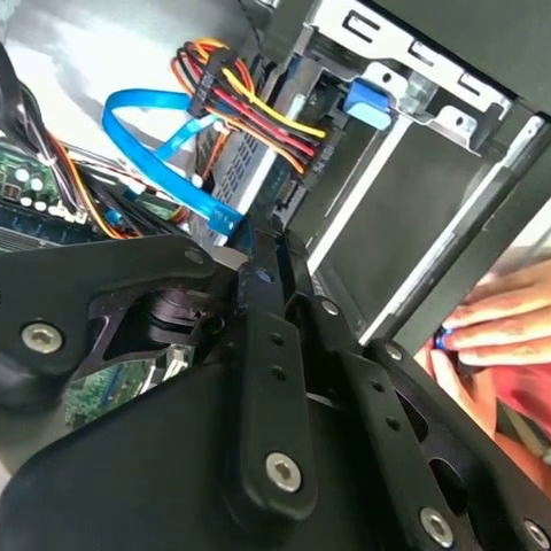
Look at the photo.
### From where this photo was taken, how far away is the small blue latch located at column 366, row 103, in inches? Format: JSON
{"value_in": 6}

